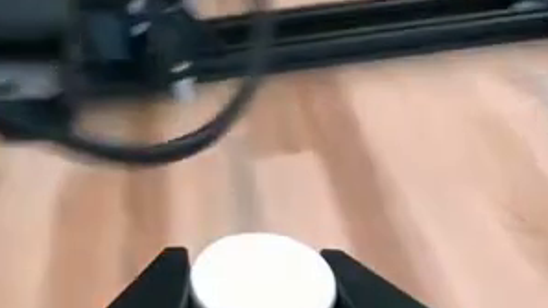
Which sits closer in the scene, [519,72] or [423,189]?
[423,189]

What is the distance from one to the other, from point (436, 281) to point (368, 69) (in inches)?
8.36

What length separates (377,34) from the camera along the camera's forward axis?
500 millimetres

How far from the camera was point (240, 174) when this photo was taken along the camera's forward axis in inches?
15.51

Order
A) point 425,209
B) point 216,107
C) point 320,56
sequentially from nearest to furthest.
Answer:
point 425,209 < point 216,107 < point 320,56

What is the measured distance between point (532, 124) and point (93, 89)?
317 mm

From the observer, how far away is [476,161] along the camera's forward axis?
15.69 inches

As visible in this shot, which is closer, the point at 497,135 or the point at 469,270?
the point at 469,270

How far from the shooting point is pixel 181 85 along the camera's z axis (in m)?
0.461

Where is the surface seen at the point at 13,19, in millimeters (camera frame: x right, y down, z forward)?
(-79, -41, 175)

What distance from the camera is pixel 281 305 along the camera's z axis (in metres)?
0.089

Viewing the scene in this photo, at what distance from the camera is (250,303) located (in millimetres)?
89

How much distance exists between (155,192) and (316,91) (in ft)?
0.513

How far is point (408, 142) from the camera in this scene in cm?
41.6

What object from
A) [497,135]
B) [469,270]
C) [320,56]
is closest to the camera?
[469,270]

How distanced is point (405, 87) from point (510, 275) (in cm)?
18.3

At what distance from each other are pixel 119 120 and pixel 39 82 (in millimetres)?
267

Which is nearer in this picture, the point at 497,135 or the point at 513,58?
the point at 497,135

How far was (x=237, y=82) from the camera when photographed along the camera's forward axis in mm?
481

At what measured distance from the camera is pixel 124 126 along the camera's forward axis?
437mm

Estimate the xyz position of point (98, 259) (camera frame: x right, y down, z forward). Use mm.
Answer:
(-102, 61, 337)

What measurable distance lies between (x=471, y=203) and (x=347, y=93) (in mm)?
136

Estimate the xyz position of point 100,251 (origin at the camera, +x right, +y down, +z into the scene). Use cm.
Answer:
(-10.3, 5.8, 34.2)
